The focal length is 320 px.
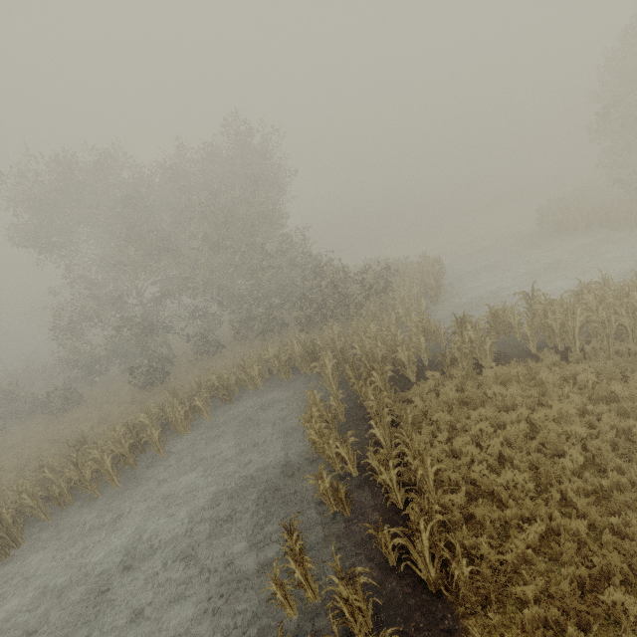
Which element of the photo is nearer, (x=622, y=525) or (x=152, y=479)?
(x=622, y=525)

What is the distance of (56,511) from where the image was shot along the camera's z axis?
12.6 m

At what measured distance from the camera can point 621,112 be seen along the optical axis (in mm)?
21781

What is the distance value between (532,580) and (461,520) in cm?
154

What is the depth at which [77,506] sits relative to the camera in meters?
12.4

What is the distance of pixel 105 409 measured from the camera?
20531 millimetres

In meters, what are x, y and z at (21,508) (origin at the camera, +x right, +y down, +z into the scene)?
(-11.56, 7.38, 12.39)

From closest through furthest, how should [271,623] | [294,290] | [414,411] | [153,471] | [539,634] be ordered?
[539,634], [271,623], [414,411], [153,471], [294,290]

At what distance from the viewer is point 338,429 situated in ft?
37.7

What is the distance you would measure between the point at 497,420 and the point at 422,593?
16.1 feet

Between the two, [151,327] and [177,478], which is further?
[151,327]

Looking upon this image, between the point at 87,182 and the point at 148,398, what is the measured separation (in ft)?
50.4

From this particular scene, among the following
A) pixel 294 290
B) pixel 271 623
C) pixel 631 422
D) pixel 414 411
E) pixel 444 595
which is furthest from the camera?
pixel 294 290

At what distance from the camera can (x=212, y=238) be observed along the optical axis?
70.4 feet

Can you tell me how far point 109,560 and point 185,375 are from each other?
14016 mm

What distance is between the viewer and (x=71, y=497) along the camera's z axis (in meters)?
12.4

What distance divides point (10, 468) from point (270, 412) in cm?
1448

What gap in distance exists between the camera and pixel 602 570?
5332 millimetres

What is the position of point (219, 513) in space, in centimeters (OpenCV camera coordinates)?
(-300, 590, 966)

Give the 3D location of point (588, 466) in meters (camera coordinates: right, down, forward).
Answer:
(6.03, 3.30, 7.11)

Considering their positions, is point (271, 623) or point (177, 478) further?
point (177, 478)

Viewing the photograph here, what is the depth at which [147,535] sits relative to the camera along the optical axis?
9.76 meters
